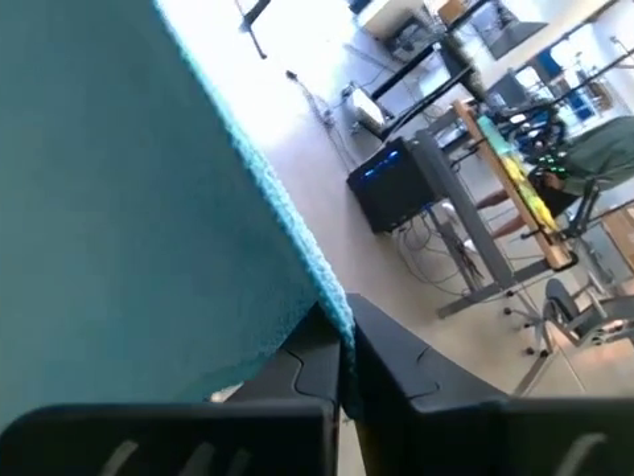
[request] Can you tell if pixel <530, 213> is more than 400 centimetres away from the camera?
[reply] no
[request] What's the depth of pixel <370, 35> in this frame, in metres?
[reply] 4.602
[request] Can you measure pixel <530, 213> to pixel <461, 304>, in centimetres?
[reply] 78.2
